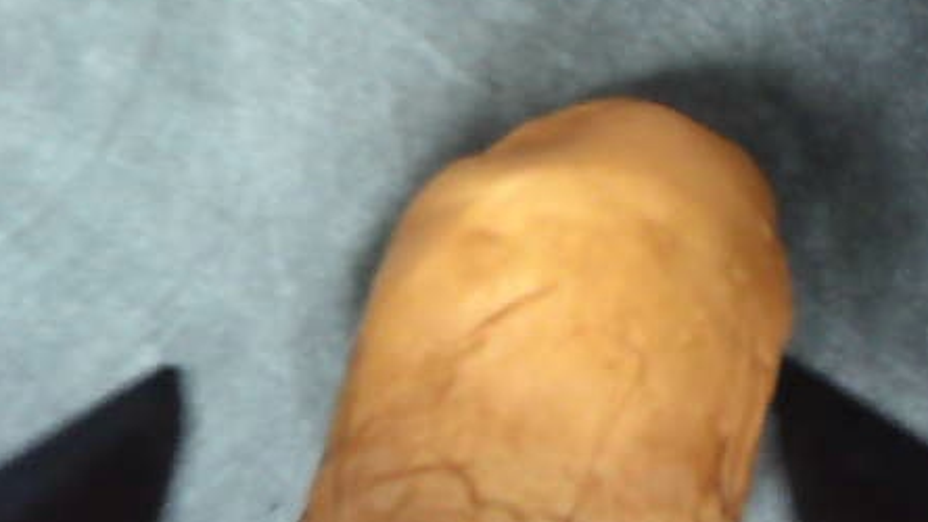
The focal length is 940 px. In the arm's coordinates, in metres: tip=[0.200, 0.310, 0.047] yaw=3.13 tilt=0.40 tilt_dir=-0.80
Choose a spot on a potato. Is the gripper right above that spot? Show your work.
Potato: at (529, 491)
Spot straight below the gripper: (481, 391)
Offset right in the picture ≈ 0.011 m
Offset up in the picture ≈ -0.002 m
Picture right, in the arm's axes = (cos(yaw), sin(yaw)) = (cos(3.13), sin(3.13)) = (-1.000, 0.012)
Picture up, in the arm's axes = (-sin(yaw), cos(yaw)) = (-0.012, -1.000)
Move = offset right * picture right + offset up * picture up = 0.011 * (-1.000, 0.012) + (-0.002) * (-0.012, -1.000) = (-0.011, 0.002) m
Target = tip + move = (0.200, 0.310) + (-0.011, 0.002) = (0.189, 0.312) m
Distance to move = sqrt((-0.011)^2 + 0.002^2) = 0.011 m
Lined up (within 0.02 m)? 0.011 < 0.02, so yes
